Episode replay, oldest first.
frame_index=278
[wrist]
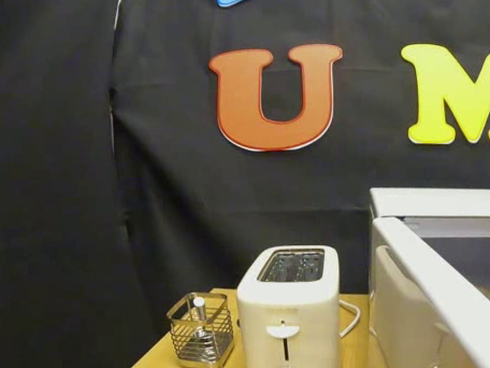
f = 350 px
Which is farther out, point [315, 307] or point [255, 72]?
Point [255, 72] is the more distant one.
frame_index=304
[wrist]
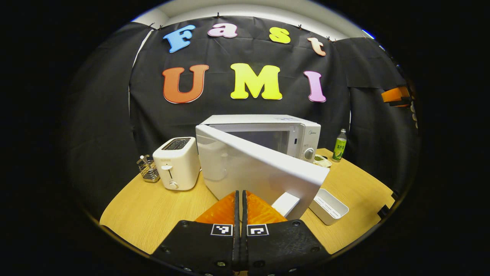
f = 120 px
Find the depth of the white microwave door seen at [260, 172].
Its depth is about 14.9 centimetres.
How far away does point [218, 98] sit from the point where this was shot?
72.8 centimetres from the camera.
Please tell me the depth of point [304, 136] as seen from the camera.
It's 38.0 centimetres away.
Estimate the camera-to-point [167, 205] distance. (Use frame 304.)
28.0 centimetres from the camera.
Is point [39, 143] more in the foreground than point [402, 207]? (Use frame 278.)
No
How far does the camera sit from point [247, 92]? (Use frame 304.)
Roughly 76.5 centimetres.
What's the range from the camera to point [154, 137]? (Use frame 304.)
Close to 66.1 centimetres.
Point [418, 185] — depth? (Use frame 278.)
Its depth is about 73.4 centimetres.
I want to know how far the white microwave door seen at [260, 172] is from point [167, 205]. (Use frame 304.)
Around 35.3 centimetres.
